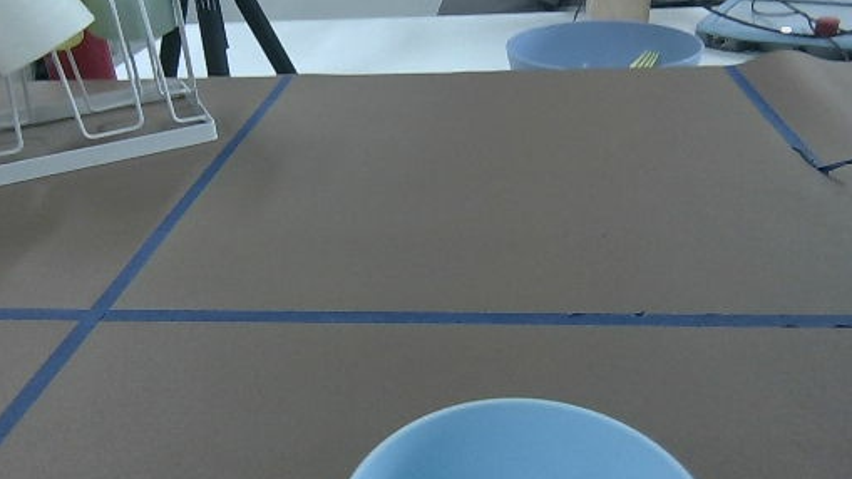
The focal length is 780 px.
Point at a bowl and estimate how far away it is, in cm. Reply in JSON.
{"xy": [595, 42], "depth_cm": 87.1}
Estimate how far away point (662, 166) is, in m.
0.509
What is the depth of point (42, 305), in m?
0.397
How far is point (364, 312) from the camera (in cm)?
37.8
